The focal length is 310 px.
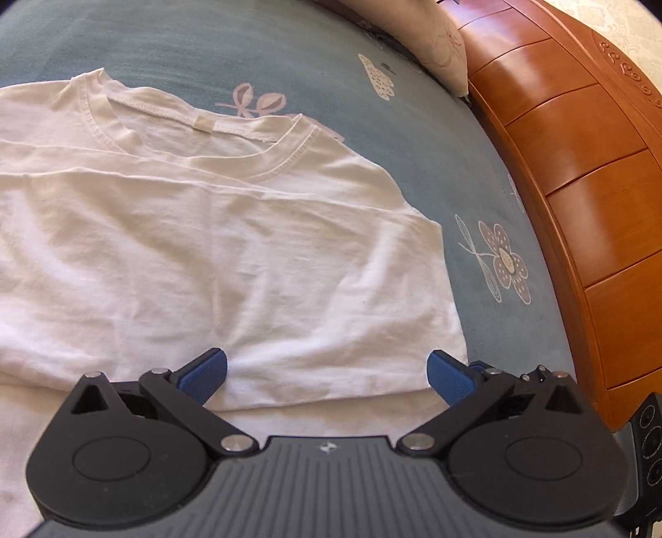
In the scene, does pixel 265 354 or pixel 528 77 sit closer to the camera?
pixel 265 354

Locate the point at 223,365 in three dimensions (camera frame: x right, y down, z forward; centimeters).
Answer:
(-4.8, 4.0, 13.4)

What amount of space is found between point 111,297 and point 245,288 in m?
0.073

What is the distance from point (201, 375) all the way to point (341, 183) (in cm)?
18.4

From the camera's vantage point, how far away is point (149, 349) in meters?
0.122

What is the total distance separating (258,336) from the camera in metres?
0.159

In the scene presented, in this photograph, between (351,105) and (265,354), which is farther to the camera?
(351,105)

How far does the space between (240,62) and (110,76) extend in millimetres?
133

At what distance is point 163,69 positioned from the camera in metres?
0.186

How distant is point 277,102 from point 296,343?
8.44 inches

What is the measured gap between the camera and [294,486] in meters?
0.045

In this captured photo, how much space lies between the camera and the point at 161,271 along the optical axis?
0.460 ft

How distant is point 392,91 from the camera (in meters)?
0.426

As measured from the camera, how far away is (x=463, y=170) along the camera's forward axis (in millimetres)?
470

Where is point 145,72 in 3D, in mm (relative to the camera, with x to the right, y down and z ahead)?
(-148, -169, 175)

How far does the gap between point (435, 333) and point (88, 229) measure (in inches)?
9.71

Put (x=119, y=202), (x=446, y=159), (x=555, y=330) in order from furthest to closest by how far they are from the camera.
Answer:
(x=555, y=330), (x=446, y=159), (x=119, y=202)

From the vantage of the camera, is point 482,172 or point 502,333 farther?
point 482,172

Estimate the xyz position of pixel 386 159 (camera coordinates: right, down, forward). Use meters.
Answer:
(0.064, -0.132, 0.316)

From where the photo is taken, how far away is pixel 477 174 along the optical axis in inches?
20.32

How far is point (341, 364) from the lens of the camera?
0.579 feet

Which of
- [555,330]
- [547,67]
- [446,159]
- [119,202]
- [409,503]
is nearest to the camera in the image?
[409,503]

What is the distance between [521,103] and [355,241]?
883mm
